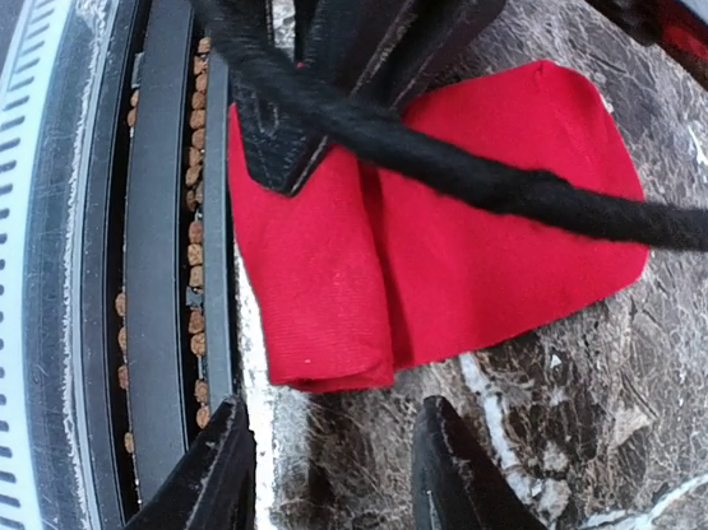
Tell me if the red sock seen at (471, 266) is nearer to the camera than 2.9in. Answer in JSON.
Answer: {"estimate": false}
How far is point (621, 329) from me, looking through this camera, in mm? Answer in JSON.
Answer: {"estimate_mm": 125}
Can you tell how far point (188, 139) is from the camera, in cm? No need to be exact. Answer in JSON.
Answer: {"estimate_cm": 15}
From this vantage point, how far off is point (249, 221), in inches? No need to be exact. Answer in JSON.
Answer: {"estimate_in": 4}
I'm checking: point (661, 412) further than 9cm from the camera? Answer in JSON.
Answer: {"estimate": true}
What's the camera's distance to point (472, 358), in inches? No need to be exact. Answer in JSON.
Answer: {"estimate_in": 5}
